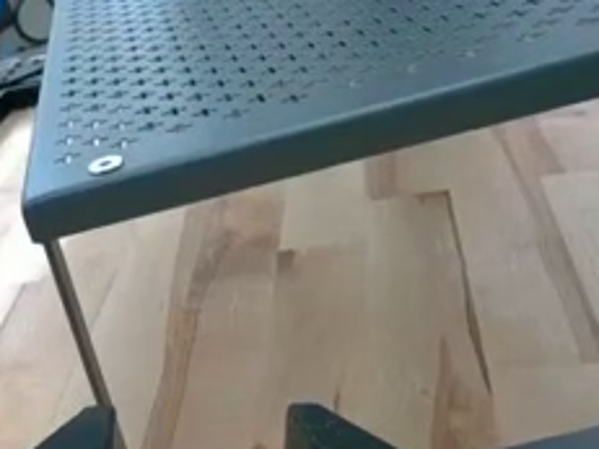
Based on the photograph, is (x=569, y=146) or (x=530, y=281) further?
(x=569, y=146)

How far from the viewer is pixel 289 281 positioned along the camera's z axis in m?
0.41

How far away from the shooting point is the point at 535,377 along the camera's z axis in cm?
32.8

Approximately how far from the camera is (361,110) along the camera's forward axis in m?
0.22

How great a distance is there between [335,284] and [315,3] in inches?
5.54

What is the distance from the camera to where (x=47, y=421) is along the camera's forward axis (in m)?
0.34

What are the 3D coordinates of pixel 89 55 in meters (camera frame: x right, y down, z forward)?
(-0.079, -0.063, 0.310)

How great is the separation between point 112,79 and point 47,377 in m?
0.16

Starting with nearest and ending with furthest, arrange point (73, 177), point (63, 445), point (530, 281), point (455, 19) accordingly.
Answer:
point (63, 445), point (73, 177), point (455, 19), point (530, 281)

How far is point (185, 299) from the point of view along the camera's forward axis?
40.9cm

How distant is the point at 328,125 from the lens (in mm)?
214

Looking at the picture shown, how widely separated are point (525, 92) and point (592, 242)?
20.0 centimetres

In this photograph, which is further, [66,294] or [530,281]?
[530,281]

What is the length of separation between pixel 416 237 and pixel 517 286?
0.06m

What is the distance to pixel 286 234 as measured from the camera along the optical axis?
0.45 m

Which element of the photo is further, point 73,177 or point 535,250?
point 535,250

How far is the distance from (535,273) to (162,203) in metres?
0.22

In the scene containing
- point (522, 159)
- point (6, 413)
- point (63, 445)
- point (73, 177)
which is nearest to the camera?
point (63, 445)

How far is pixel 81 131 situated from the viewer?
238 millimetres

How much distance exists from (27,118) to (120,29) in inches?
16.23

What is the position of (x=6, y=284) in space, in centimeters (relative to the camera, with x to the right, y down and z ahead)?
(-16.6, 3.3, 45.5)

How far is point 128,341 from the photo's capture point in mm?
387

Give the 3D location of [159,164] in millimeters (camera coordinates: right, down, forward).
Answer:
(-35, -15, 207)
